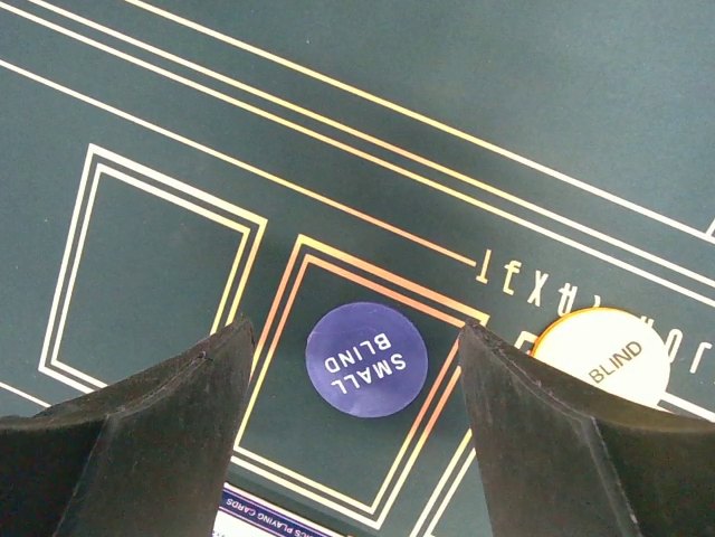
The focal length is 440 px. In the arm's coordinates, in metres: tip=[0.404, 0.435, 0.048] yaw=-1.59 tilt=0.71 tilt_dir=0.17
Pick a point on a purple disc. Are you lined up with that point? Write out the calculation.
Purple disc: pixel (365, 352)
Going straight down, the gripper lands at: (361, 316)
Error right in the picture ≈ 0.002 m
Error up in the picture ≈ -0.015 m
Picture right, in the arm's axes = (cos(yaw), sin(yaw)) = (cos(-1.59), sin(-1.59)) = (-0.019, -1.000)
Picture up, in the arm's axes = (-sin(yaw), cos(yaw)) = (1.000, -0.019)
Move = error right × picture right + error up × picture up = 0.002 × (-0.019, -1.000) + (-0.015) × (1.000, -0.019) = (-0.015, -0.002) m
Target = tip + move = (0.404, 0.435) + (-0.015, -0.002) = (0.389, 0.433) m
Distance to move = √((-0.015)² + (-0.002)²) = 0.015 m
Lined up (within 0.02 m)? 0.015 < 0.02, so yes
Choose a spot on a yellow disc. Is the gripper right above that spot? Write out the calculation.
Yellow disc: pixel (604, 347)
Going straight down, the gripper lands at: (361, 316)
Error right in the picture ≈ 0.089 m
Error up in the picture ≈ -0.008 m
Picture right, in the arm's axes = (cos(yaw), sin(yaw)) = (cos(-1.59), sin(-1.59)) = (-0.019, -1.000)
Picture up, in the arm's axes = (-sin(yaw), cos(yaw)) = (1.000, -0.019)
Move = error right × picture right + error up × picture up = 0.089 × (-0.019, -1.000) + (-0.008) × (1.000, -0.019) = (-0.010, -0.089) m
Target = tip + move = (0.404, 0.435) + (-0.010, -0.089) = (0.394, 0.346) m
Distance to move = √((-0.010)² + (-0.089)²) = 0.090 m
Lined up (within 0.02 m)? 0.090 ≥ 0.02, so no
